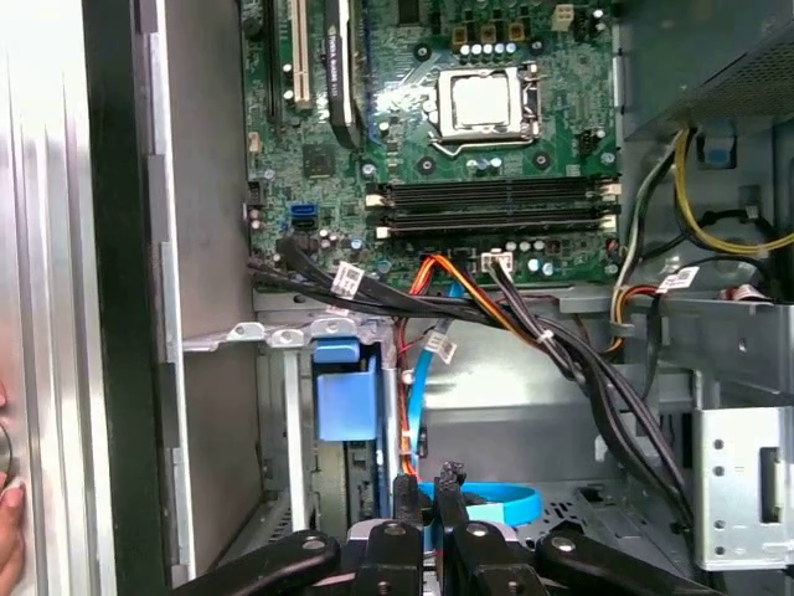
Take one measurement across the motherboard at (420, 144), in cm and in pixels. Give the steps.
Actual span ≈ 24.4 cm
Opposite edges: (247, 144), (617, 144)
Apparent span = 617 - 247 = 370 px
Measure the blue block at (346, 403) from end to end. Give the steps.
Actual span ≈ 2.6 cm
Opposite edges: (346, 373), (346, 440)
Apparent span = 440 - 373 = 67 px
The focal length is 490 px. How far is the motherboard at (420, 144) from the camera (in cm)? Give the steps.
Depth = focal length * actual span / apparent span = 490 * 24.4 / 370 = 32.3 cm
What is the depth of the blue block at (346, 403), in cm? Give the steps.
Depth = focal length * actual span / apparent span = 490 * 2.6 / 67 = 19.0 cm
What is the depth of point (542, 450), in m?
0.345
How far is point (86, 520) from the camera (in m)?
0.360
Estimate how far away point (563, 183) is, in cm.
31.7
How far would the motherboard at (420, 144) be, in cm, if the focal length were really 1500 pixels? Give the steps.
Depth = focal length * actual span / apparent span = 1500 * 24.4 / 370 = 98.9 cm
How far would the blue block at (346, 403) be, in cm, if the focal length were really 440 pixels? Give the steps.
Depth = focal length * actual span / apparent span = 440 * 2.6 / 67 = 17.1 cm
